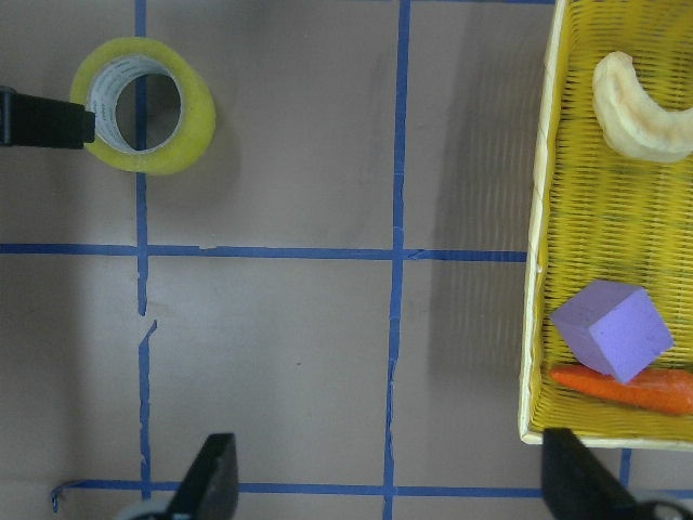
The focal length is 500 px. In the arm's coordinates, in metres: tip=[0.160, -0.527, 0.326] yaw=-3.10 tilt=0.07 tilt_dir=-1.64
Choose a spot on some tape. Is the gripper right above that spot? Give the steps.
Tape: at (121, 60)
Where the gripper would land: (361, 310)
Gap right in the image: about -0.198 m
Gap up in the image: about 0.221 m
Image right, in the arm's axes = (cos(yaw), sin(yaw)) = (cos(-3.10), sin(-3.10)) = (-0.999, -0.042)
Image up, in the arm's axes = (-sin(yaw), cos(yaw)) = (0.042, -0.999)
Move = gap right * image right + gap up * image up = -0.198 * (-0.999, -0.042) + 0.221 * (0.042, -0.999) = (0.207, -0.212) m
Goal = tip + move = (0.160, -0.527) + (0.207, -0.212) = (0.367, -0.739) m
Length of the move = sqrt(0.207^2 + (-0.212)^2) = 0.296 m
Lined up (within 0.02 m)? 0.296 >= 0.02, so no
